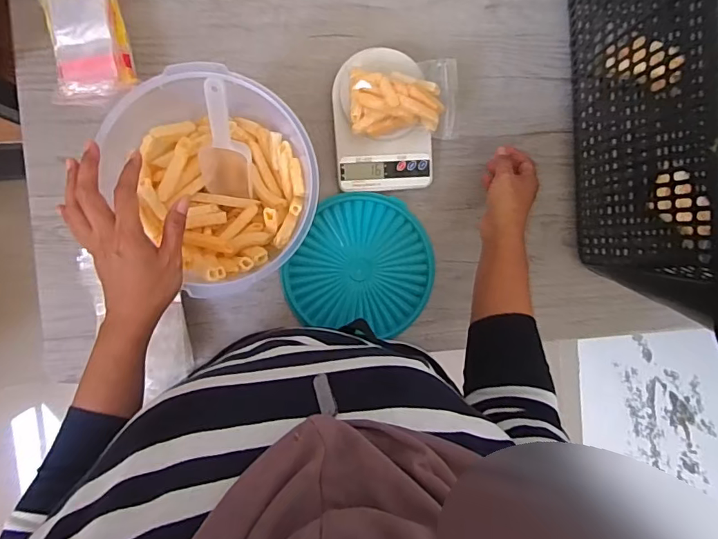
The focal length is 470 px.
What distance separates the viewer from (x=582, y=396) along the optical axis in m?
1.395

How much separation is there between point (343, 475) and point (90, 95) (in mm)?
547

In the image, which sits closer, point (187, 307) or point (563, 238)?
point (187, 307)

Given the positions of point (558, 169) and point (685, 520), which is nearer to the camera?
point (558, 169)

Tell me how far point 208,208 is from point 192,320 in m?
0.168

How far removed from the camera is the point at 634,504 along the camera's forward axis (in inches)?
45.85

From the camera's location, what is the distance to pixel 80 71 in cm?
56.7

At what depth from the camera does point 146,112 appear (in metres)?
0.620

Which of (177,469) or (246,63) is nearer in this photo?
(177,469)

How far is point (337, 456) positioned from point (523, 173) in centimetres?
44.8

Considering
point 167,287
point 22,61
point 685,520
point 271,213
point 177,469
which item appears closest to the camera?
point 177,469

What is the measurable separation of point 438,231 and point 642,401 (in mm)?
825

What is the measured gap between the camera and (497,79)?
677mm

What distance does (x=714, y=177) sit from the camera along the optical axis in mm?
394

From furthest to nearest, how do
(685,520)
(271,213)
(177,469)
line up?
(685,520)
(271,213)
(177,469)

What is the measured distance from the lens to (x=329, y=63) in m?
0.652

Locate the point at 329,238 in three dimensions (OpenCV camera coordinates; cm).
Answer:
(-4.1, -4.2, 65.3)

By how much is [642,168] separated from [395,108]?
28.5cm

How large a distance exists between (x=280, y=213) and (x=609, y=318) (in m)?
0.515

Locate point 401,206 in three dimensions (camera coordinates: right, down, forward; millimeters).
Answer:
(58, -87, 654)

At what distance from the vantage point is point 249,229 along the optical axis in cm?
55.3

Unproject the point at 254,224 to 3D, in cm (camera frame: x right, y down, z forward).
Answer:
(-12.2, -5.2, 55.5)

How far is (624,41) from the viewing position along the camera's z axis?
66.5cm
